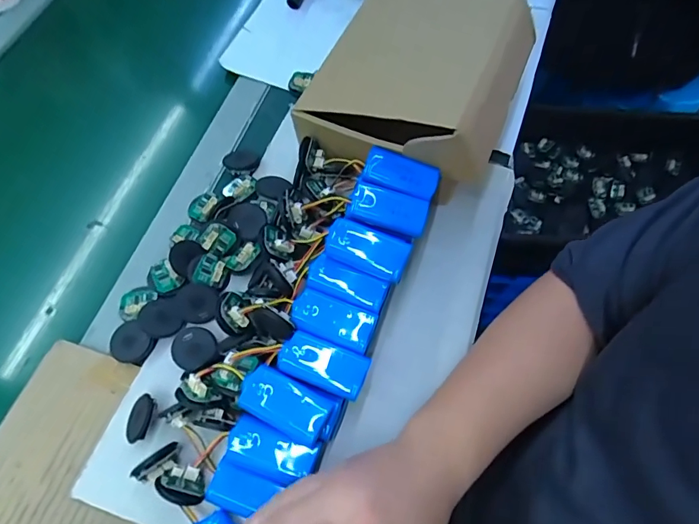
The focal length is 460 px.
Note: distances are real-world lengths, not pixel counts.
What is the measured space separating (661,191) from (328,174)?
647 millimetres

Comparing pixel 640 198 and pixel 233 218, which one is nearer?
pixel 233 218

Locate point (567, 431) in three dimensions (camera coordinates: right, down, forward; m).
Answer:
(0.163, 0.127, 0.335)

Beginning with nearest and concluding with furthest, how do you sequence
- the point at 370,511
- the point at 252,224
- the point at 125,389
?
the point at 370,511, the point at 125,389, the point at 252,224

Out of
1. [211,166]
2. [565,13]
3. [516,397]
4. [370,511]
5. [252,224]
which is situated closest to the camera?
[370,511]

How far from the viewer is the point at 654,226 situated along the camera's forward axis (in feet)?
0.984

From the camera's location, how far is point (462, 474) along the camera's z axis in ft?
1.014

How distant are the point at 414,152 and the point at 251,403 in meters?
0.254

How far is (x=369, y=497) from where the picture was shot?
0.906 feet

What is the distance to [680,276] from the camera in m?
0.256

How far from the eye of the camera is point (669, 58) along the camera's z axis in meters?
0.813

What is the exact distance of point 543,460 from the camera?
0.349 m

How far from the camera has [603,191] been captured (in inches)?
29.87

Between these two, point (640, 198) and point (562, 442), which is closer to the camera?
point (562, 442)

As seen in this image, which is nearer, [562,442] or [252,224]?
[562,442]

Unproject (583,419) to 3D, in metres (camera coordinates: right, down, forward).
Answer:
(0.170, 0.114, 0.324)

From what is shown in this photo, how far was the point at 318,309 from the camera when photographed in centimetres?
38.0

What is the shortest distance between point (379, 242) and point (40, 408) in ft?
1.054

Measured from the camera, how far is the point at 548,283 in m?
0.382

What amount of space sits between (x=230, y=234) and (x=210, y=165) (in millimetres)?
116

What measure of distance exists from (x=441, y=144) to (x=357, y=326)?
0.172 m

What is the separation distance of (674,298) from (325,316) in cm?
24.3

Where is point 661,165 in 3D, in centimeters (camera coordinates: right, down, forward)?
(57.7, -18.0, 81.8)
